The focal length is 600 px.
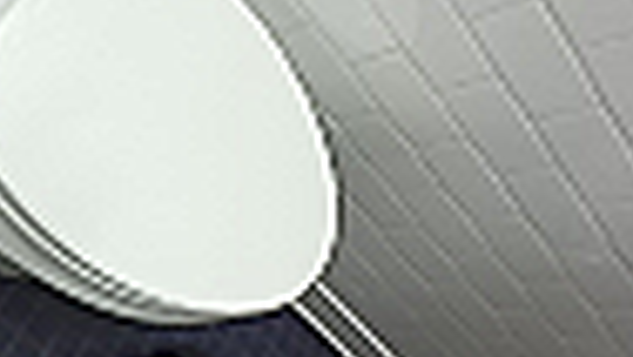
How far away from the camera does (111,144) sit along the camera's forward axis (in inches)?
20.44

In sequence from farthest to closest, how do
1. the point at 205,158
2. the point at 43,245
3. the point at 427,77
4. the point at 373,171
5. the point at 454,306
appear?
1. the point at 454,306
2. the point at 373,171
3. the point at 427,77
4. the point at 205,158
5. the point at 43,245

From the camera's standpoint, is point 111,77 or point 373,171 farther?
point 373,171

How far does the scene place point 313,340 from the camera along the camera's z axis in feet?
4.396

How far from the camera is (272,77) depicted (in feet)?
2.315

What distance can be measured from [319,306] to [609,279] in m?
0.591

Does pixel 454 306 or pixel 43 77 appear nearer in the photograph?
pixel 43 77

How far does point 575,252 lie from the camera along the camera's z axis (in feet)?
2.838

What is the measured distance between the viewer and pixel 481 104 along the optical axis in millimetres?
732

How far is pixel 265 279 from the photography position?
626mm

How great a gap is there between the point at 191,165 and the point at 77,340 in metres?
0.517

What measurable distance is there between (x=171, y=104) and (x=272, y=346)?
79.4 cm

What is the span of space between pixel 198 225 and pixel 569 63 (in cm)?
41.2

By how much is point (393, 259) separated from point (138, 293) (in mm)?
602

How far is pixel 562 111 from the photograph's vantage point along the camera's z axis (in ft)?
2.298

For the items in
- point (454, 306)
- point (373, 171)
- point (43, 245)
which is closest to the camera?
point (43, 245)

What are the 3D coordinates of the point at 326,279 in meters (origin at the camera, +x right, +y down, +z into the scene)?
(0.016, 0.195, 1.184)

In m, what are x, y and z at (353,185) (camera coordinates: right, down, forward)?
(0.053, 0.010, 0.935)

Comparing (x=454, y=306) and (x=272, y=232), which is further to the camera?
(x=454, y=306)

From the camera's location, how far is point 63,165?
1.575 ft

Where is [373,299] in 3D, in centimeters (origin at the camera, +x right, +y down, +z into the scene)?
(10.4, 23.0, 117.6)

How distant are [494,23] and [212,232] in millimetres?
361

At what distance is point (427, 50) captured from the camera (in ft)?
2.304
